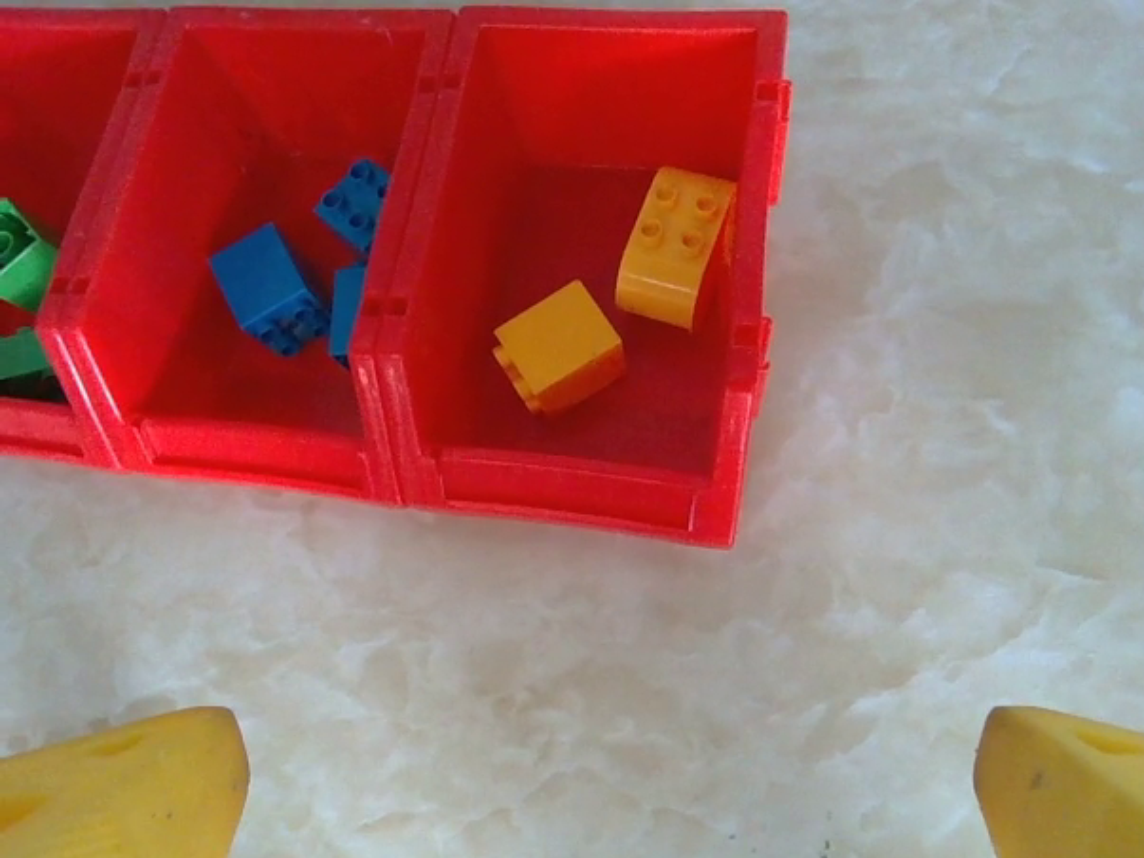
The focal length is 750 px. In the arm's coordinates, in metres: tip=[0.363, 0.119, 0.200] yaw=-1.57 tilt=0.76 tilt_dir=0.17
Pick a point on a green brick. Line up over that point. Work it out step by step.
Green brick: at (16, 245)
Going straight down, the gripper lands at: (690, 711)
Error right in the picture ~ -0.279 m
Error up in the picture ~ 0.191 m
Picture right, in the arm's axes = (cos(yaw), sin(yaw)) = (cos(-1.57), sin(-1.57)) = (0.001, -1.000)
Picture up, in the arm's axes = (-sin(yaw), cos(yaw)) = (1.000, 0.001)
Move = error right * picture right + error up * picture up = -0.279 * (0.001, -1.000) + 0.191 * (1.000, 0.001) = (0.191, 0.279) m
New position = tip + move = (0.363, 0.119) + (0.191, 0.279) = (0.554, 0.398) m
Distance to move = sqrt(0.191**2 + 0.279**2) = 0.338 m
Lined up already (within 0.02 m)? 0.338 >= 0.02, so no
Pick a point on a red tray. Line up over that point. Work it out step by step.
Red tray: at (572, 498)
Going straight down, the gripper lands at: (690, 711)
Error right in the picture ~ -0.036 m
Error up in the picture ~ 0.071 m
Picture right, in the arm's axes = (cos(yaw), sin(yaw)) = (cos(-1.57), sin(-1.57)) = (0.001, -1.000)
Picture up, in the arm's axes = (-sin(yaw), cos(yaw)) = (1.000, 0.001)
Move = error right * picture right + error up * picture up = -0.036 * (0.001, -1.000) + 0.071 * (1.000, 0.001) = (0.071, 0.036) m
New position = tip + move = (0.363, 0.119) + (0.071, 0.036) = (0.434, 0.155) m
Distance to move = sqrt(0.071**2 + 0.036**2) = 0.080 m
Lined up already (within 0.02 m)? 0.080 >= 0.02, so no
